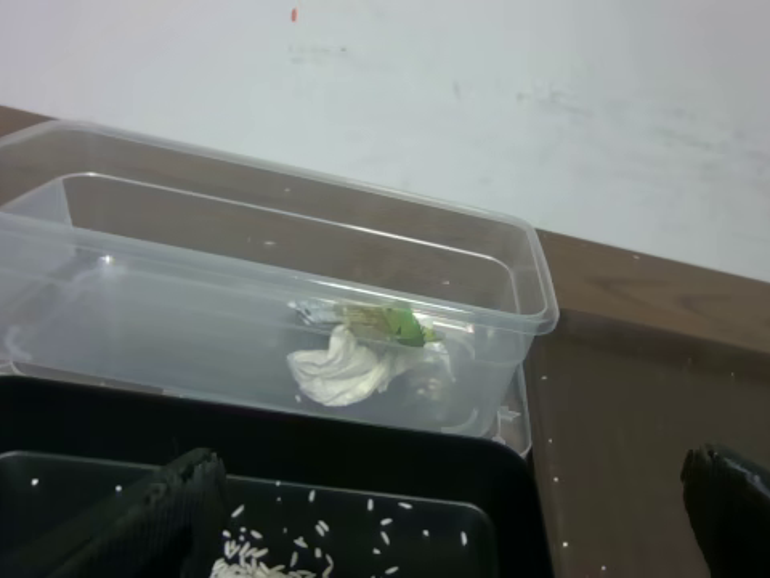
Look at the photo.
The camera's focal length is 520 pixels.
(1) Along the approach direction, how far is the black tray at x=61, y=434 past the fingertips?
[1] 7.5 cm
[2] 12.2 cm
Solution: [2] 12.2 cm
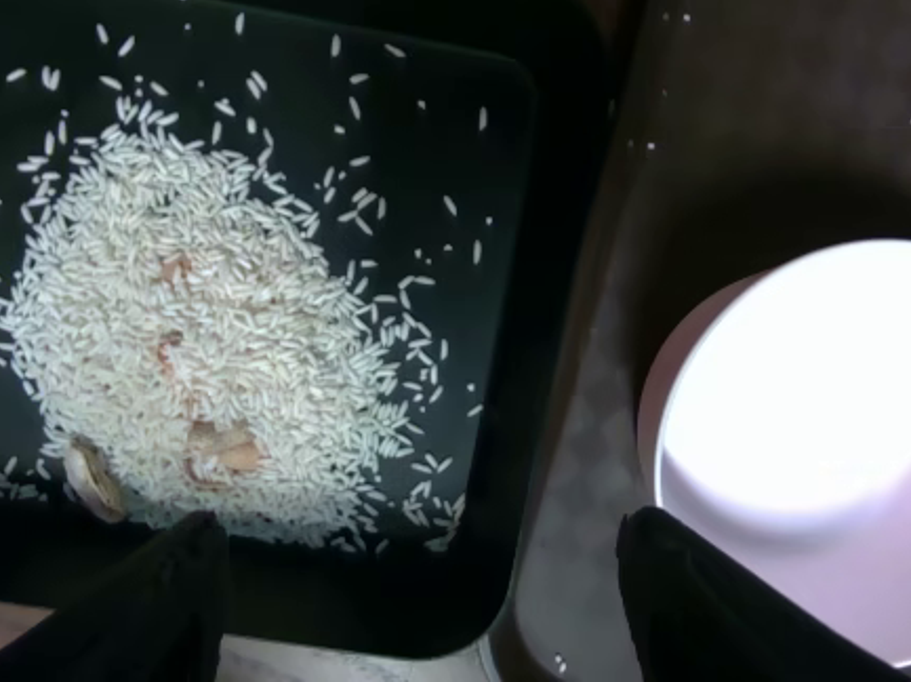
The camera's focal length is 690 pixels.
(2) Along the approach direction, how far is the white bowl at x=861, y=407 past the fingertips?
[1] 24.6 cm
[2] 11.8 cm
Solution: [2] 11.8 cm
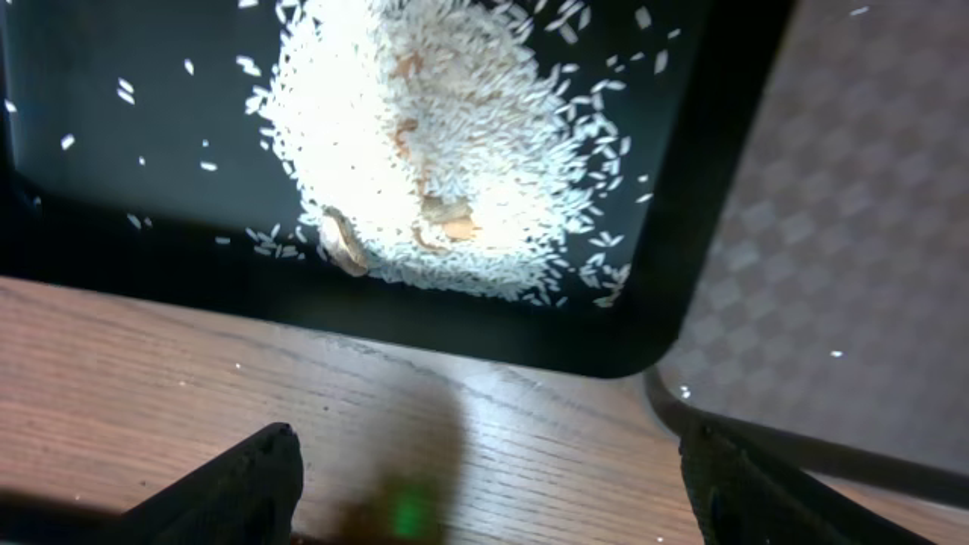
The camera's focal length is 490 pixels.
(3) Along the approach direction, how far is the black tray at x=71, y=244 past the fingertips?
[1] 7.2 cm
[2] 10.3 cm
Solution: [2] 10.3 cm
